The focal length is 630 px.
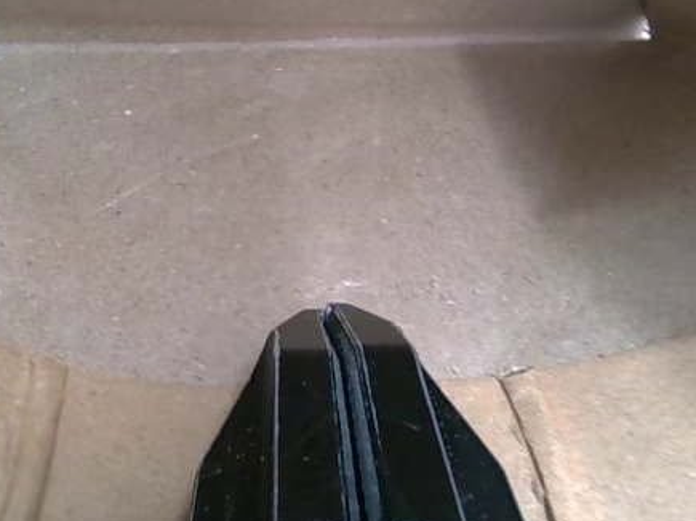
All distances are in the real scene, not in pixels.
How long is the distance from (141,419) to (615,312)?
0.272 feet

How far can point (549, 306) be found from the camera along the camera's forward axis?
0.380 ft

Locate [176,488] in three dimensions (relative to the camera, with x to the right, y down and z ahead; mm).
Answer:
(-23, 30, 80)

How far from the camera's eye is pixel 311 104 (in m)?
0.14

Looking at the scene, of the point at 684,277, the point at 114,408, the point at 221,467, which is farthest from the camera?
the point at 684,277

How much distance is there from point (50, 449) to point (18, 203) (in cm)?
5.3

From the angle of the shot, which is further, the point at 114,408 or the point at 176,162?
the point at 176,162

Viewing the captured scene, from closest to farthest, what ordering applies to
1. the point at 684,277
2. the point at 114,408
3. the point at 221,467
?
the point at 221,467 < the point at 114,408 < the point at 684,277

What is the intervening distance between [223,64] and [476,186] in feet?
0.21

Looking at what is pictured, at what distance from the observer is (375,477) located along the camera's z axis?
0.06 meters

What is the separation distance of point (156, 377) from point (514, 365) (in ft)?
0.19

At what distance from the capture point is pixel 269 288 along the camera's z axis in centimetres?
10.9

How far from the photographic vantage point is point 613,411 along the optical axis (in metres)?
0.10

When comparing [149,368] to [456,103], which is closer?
[149,368]

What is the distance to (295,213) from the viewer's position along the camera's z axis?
0.401 ft

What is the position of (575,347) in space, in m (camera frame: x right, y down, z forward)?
(0.038, 0.015, 0.109)

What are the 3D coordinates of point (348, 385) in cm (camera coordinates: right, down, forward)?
(0.0, 1.4, 7.2)

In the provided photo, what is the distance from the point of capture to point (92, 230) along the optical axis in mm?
112

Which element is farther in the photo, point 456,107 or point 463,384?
point 456,107

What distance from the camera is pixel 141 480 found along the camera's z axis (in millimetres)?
80

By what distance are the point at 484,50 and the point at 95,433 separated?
13.1 centimetres

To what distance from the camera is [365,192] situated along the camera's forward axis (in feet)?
0.42

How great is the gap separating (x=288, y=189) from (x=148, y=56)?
0.05 meters
